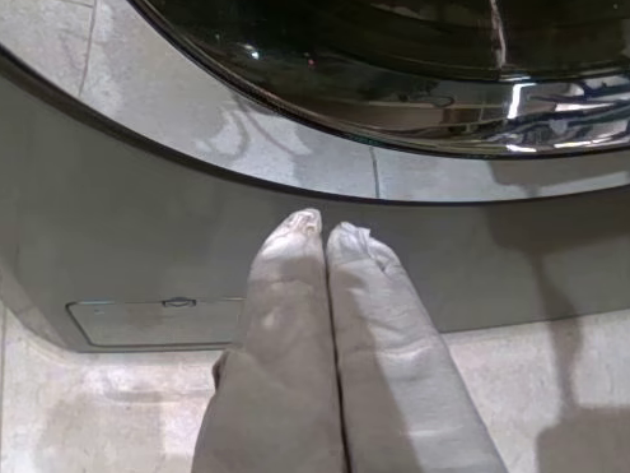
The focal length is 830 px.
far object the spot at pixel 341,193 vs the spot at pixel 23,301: the spot at pixel 23,301
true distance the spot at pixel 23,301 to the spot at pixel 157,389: 172 mm
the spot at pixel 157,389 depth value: 705 mm
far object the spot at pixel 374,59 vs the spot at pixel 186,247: the spot at pixel 186,247
